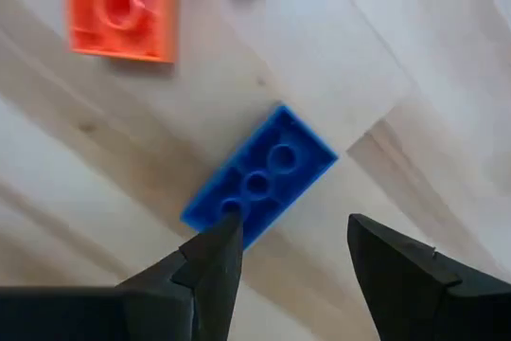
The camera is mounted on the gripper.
**Question:** In a sideways sweep starting at the far left edge of the camera view, does the gripper line up with the orange-red block near (x=122, y=27) after or before its current spot?
A: after B: before
**Answer:** B

**Question:** If crop_x is updated from the orange-red block near (x=122, y=27)'s center x to the blue block near (x=261, y=180)'s center x, does the crop move toward the left or right?
A: left B: right
**Answer:** B

